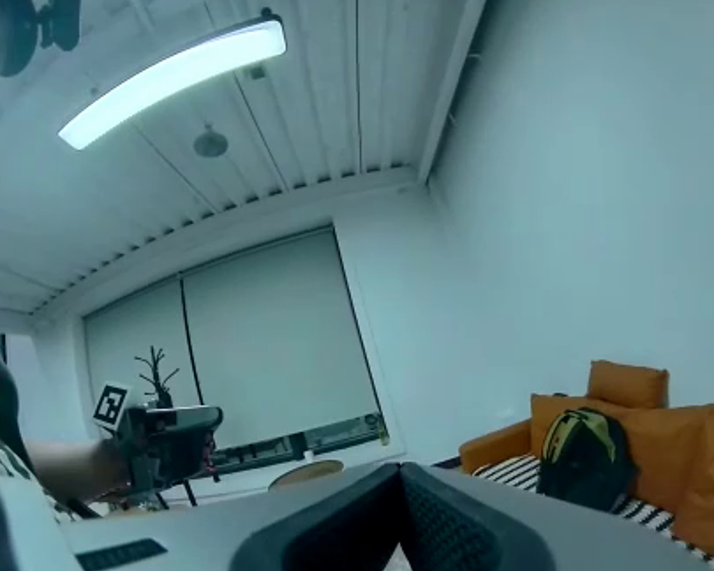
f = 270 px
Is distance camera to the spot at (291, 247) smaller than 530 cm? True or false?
True.
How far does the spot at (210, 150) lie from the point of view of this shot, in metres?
About 1.397 m from the camera.
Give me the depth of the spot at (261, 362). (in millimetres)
Approximately 2304 mm.
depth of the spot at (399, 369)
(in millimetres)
It's 2051 mm away.
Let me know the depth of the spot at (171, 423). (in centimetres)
29.9 cm from the camera.
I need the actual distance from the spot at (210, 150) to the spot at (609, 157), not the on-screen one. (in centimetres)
It's about 182.6 cm.
